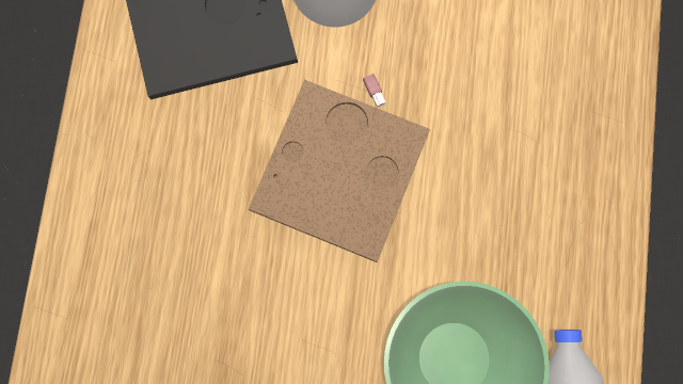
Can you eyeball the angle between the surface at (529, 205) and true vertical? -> 90°
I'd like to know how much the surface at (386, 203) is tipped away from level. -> 0°
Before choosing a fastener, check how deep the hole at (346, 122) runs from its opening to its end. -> 0.9 cm
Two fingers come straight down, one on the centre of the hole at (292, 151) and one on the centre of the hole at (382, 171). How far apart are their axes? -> 11.3 cm
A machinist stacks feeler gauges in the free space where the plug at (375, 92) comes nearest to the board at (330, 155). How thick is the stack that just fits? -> 0.4 cm
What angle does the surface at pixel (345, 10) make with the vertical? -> 3°
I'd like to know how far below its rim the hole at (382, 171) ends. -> 0.7 cm
